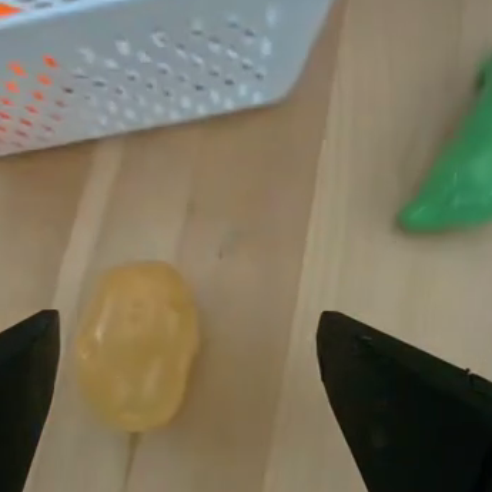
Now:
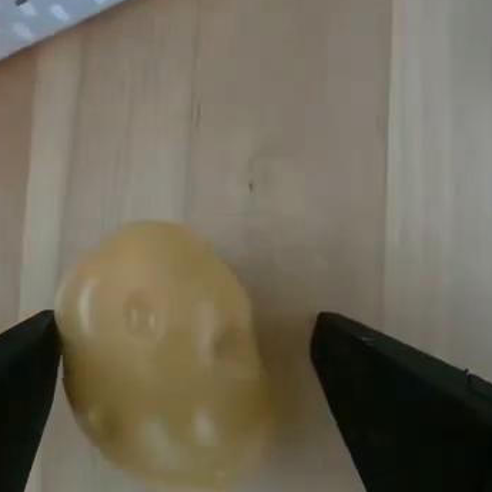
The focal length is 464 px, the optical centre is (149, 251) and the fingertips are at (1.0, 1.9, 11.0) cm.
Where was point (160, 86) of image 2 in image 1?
[171, 183]
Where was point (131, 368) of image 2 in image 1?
[123, 344]
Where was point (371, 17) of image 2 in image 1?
[304, 171]
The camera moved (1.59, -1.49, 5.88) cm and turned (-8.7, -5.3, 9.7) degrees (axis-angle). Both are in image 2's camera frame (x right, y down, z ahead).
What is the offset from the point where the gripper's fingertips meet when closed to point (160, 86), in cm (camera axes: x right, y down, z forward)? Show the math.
In image 1: (171, 183)
Lens distortion: small
With the camera's turn undone = (171, 183) rotated by (8.7, 5.3, -9.7) degrees = (197, 102)
Shift in x = 197 - 160 = 37 px
Pixels from centre = 197 - 149 = 48 px
Depth = (focal length * move right - pixels from centre * move ahead) / shift = (464 * 1.59 - 48 * 5.88) / 37 = (737.76 - 282.24) / 37 = 455.52 / 37 = 12.3 cm
Right of the camera = (x - centre x) * depth / focal length = (160 - 149) * 12.3 / 464 = 0.3 cm
Down from the camera = (y - centre y) * depth / focal length = (86 - 251) * 12.3 / 464 = -4.4 cm
Offset = (right, down, depth) - fingertips = (0.3, -4.4, 12.3) - (1.0, 1.9, 11.0) = (-0.7, -6.3, 1.3) cm
Between the fingers? no
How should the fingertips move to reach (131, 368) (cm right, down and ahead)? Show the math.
In image 1: (123, 344)
Lens distortion: small
With the camera's turn undone = (123, 344) rotated by (8.7, 5.3, -9.7) degrees = (176, 272)
Shift in y = 272 - 368 = -96 px
Pixels from centre = 272 - 251 = 21 px
Depth = (focal length * move down - pixels from centre * move ahead) / shift = (464 * (-1.49) - 21 * 5.88) / (-96) = (-691.36 - 123.48) / (-96) = -814.84 / (-96) = 8.5 cm
Right of the camera = (x - centre x) * depth / focal length = (131 - 149) * 8.5 / 464 = -0.3 cm
Down from the camera = (y - centre y) * depth / focal length = (368 - 251) * 8.5 / 464 = 2.1 cm
Offset = (right, down, depth) - fingertips = (-0.3, 2.1, 8.5) - (1.0, 1.9, 11.0) = (-1.3, 0.2, -2.5) cm
Between the fingers? yes
